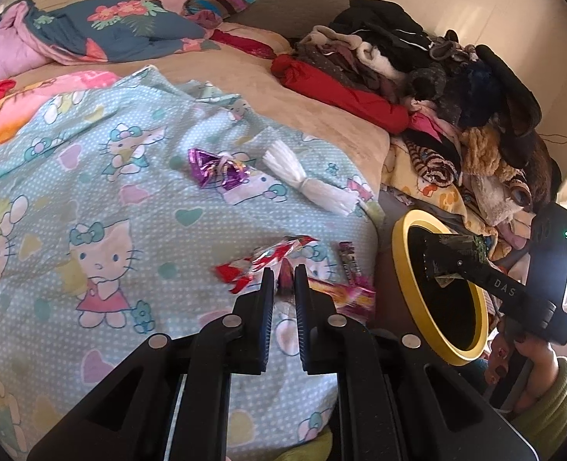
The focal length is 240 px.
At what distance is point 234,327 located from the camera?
0.237 ft

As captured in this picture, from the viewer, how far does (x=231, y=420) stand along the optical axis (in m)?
0.134

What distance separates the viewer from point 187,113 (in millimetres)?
321

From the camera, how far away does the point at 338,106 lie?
27.97 inches

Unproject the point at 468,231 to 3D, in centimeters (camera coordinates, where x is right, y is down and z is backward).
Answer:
(78.6, 1.6, -79.1)

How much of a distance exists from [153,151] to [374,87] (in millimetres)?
864

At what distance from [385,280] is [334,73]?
2.411 ft

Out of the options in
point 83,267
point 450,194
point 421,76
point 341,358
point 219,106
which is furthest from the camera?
point 450,194

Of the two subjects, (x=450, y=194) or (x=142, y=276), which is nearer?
(x=142, y=276)

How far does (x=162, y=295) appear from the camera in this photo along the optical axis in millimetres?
178

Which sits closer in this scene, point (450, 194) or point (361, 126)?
point (361, 126)

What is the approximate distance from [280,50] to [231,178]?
3.667 ft

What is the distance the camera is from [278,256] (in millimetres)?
235

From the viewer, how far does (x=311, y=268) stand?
25.3cm

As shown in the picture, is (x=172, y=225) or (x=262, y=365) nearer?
(x=262, y=365)

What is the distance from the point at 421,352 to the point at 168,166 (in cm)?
30.1

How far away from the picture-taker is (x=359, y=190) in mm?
384

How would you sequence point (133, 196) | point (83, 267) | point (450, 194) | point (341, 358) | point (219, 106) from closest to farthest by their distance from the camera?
point (341, 358) → point (83, 267) → point (133, 196) → point (219, 106) → point (450, 194)

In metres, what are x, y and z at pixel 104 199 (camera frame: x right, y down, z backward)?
(-0.192, -0.031, -0.203)

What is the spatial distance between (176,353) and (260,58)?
3.821ft

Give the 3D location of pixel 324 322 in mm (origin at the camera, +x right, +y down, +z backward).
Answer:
(14, 31, -76)

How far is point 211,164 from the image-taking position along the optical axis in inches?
10.34

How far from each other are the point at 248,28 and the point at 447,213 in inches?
56.46
